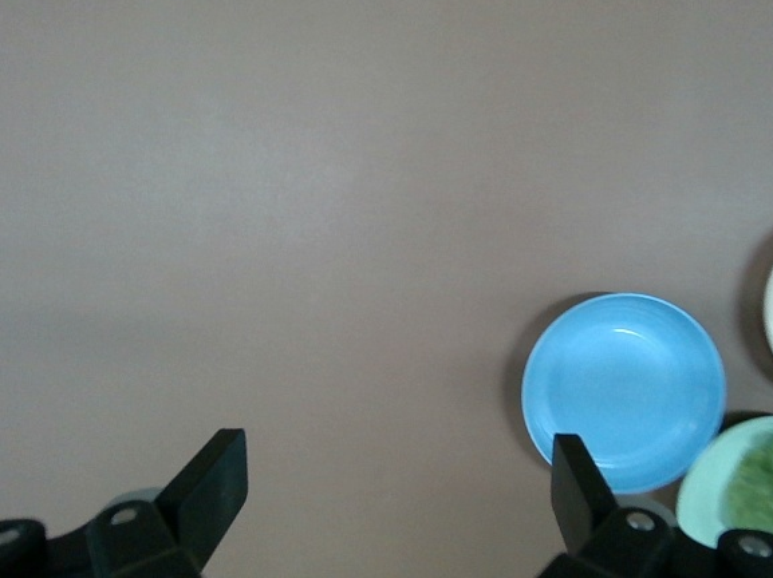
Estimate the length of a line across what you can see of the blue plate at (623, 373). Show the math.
Actual span ≈ 19.4 cm
Edge pixels: (535, 347), (715, 431)
Span in the image = √((715 − 535)² + (431 − 347)²) = 199 px
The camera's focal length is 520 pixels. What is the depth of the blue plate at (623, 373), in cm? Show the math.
Depth = focal length × actual span ÷ span in the image = 520 × 19.4 ÷ 199 = 50.7 cm
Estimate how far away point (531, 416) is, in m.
0.509
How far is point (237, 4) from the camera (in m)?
0.501
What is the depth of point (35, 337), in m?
0.518
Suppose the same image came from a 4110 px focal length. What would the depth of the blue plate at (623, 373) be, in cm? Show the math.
Depth = focal length × actual span ÷ span in the image = 4110 × 19.4 ÷ 199 = 400.7 cm
